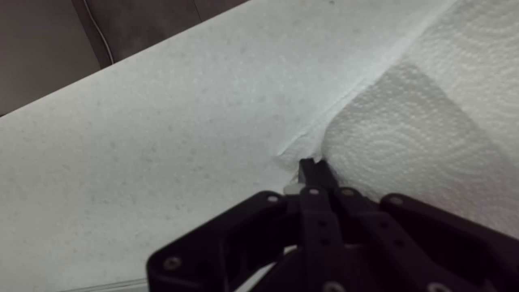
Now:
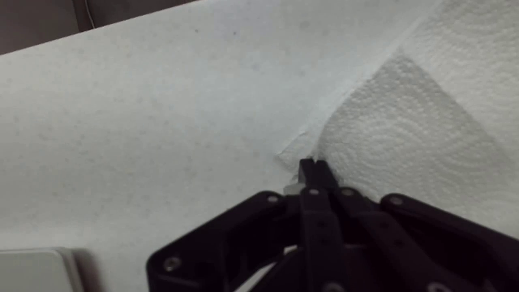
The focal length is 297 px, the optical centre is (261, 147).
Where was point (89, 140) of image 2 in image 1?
[202, 154]
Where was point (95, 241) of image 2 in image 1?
hidden
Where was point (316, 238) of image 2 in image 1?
on the gripper
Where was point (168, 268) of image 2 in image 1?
on the gripper
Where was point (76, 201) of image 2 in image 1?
[194, 221]
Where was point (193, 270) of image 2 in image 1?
on the gripper
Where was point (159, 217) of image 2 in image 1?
hidden
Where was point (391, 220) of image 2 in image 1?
on the gripper
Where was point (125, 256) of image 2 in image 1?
hidden
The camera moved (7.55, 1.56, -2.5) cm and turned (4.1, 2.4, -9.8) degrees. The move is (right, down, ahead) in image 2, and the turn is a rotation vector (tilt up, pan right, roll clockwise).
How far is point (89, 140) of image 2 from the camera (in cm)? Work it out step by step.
Same point in image 1: (202, 154)
Lens distortion: small
Without the rotation = (202, 154) rotated by (-4.1, -2.4, 9.8) degrees = (187, 164)
Disparity in x = 187 - 89 = 98 px
Pixels from centre = 187 - 261 = -74 px
Depth = (focal length * move right - pixels from centre * move ahead) / disparity = (297 * 7.55 - (-74) * (-2.5)) / 98 = (2242.35 - 185) / 98 = 2057.35 / 98 = 21.0 cm
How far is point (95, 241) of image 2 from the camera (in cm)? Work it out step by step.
Same point in image 1: hidden, so can't triangulate
Depth by eye ~ 23.0 cm
